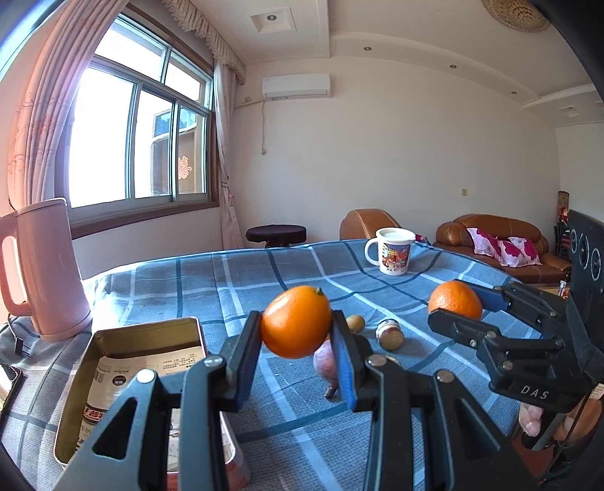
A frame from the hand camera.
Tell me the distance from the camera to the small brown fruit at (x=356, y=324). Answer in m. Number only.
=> 0.30
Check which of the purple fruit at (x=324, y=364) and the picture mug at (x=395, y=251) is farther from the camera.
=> picture mug
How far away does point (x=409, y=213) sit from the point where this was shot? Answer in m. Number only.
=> 2.45
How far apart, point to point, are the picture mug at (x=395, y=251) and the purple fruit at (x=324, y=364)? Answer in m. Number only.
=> 0.38
